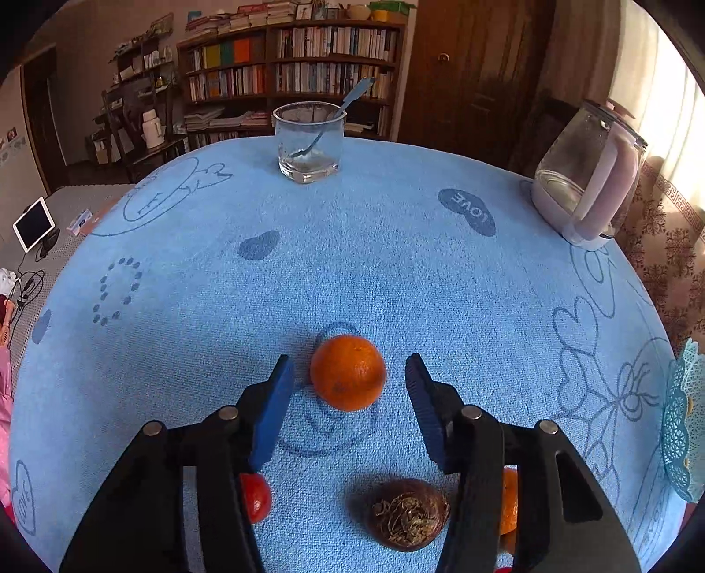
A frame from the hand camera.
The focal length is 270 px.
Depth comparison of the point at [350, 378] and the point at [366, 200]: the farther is the point at [366, 200].
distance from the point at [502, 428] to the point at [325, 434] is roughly 0.094 m
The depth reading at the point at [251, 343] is 0.155 m.
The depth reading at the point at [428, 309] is 0.182 m.
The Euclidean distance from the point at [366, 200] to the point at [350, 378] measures 0.184 m.
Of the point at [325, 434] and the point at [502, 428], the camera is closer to the point at [502, 428].
